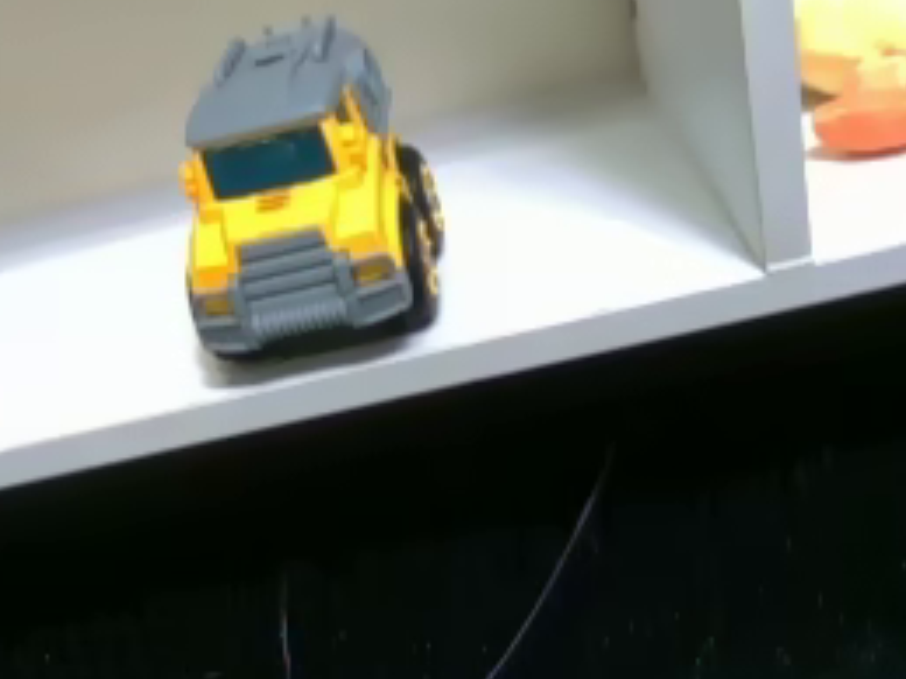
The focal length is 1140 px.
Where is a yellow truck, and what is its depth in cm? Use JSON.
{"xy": [306, 190], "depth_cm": 28.9}
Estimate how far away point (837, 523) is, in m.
0.353
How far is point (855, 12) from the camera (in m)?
0.338
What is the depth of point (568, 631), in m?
0.337
